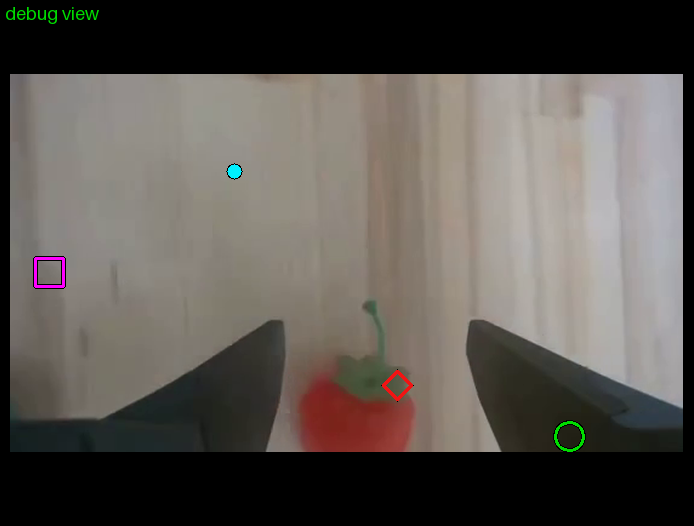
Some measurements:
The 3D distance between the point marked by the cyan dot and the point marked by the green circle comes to 12.6 centimeters.
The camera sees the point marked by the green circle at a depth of 6.6 centimeters.
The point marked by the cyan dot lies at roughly 14.2 centimeters from the camera.
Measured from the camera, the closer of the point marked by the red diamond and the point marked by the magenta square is the point marked by the magenta square.
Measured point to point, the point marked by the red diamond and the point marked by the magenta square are 13.0 centimeters apart.
